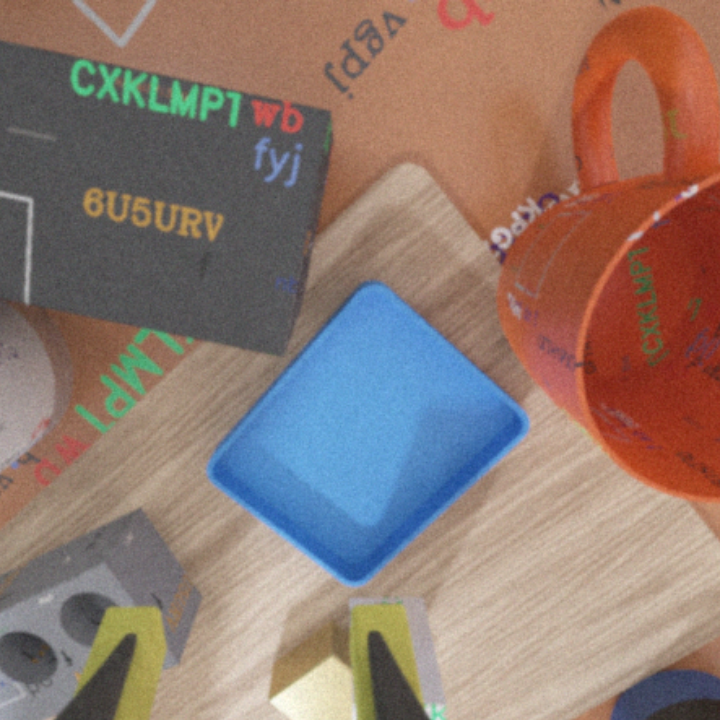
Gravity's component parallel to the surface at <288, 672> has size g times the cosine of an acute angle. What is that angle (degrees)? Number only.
0
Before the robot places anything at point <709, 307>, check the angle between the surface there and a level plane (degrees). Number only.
83
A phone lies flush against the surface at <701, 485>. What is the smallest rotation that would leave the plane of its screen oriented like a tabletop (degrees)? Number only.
90
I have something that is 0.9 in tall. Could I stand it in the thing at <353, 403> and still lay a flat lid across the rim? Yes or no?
No
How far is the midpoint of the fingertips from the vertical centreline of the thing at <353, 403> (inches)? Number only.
1.0
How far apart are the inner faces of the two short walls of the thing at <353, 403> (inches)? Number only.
3.6
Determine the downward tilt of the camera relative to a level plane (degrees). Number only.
75
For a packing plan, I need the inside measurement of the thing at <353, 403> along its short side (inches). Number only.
2.9
